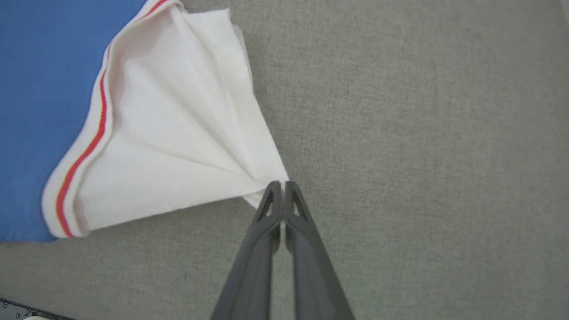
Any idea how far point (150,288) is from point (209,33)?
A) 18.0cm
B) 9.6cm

A

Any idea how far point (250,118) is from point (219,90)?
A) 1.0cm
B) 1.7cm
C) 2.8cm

C

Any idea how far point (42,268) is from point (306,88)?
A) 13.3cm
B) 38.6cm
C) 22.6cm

C

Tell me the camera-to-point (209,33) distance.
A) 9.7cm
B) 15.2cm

B

